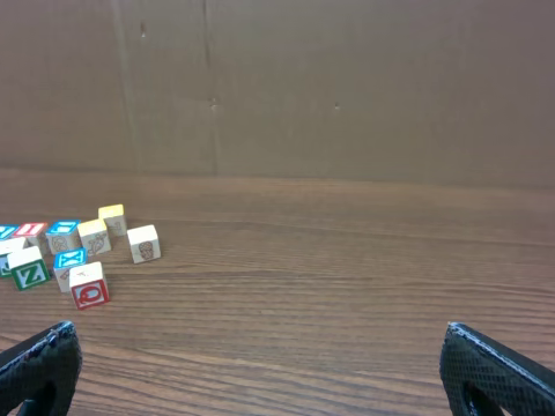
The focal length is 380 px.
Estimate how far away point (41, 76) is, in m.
0.621
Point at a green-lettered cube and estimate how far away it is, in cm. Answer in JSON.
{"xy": [28, 270], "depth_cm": 38.7}
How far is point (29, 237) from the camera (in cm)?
42.5
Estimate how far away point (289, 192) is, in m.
0.584
